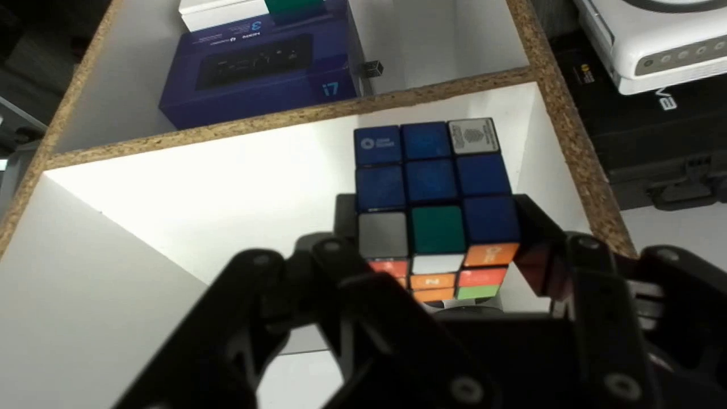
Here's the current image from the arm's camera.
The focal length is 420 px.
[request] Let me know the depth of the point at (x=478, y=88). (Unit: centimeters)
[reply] The camera is 21.8 cm from the point at (x=478, y=88).
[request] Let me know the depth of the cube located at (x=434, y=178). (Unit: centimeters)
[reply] The camera is 16.1 cm from the cube located at (x=434, y=178).
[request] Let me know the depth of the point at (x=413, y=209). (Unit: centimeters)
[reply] The camera is 15.4 cm from the point at (x=413, y=209).
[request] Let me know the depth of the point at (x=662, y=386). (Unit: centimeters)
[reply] The camera is 7.7 cm from the point at (x=662, y=386).
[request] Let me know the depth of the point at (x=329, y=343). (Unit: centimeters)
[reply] The camera is 11.8 cm from the point at (x=329, y=343).
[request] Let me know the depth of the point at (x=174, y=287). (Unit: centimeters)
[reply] The camera is 37.6 cm from the point at (x=174, y=287).
